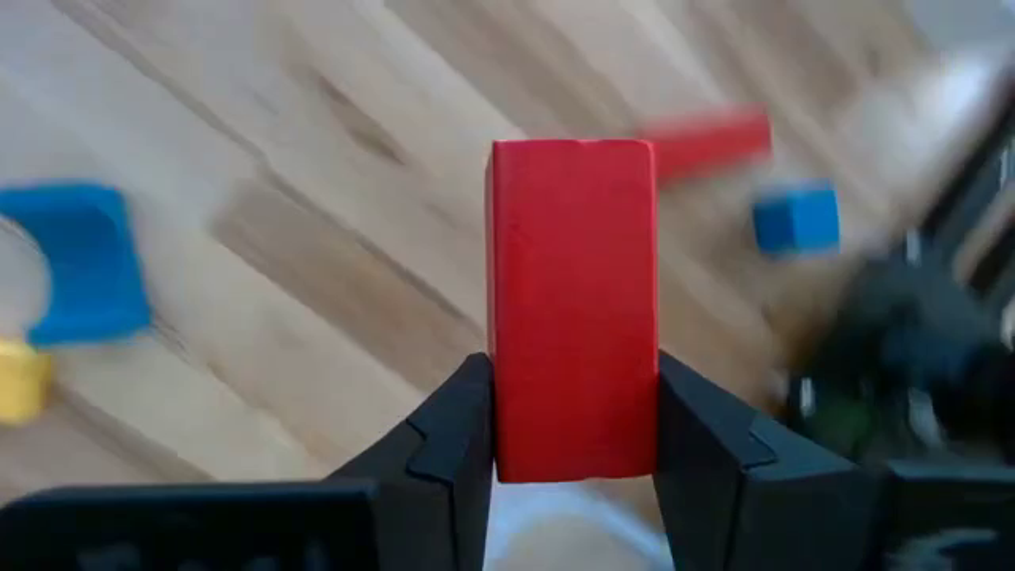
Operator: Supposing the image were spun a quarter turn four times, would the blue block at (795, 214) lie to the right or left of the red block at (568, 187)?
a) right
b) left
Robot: a)
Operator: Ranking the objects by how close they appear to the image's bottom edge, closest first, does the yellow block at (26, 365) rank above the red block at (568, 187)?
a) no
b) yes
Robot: b)
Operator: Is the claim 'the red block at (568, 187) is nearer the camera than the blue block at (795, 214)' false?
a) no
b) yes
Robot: a)
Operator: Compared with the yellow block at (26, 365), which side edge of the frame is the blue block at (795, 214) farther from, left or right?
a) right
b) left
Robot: b)
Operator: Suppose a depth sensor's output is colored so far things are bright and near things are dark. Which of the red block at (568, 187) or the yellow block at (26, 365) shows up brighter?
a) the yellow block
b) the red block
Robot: a)
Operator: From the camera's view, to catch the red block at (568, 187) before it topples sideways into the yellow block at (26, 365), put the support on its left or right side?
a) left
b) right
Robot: a)
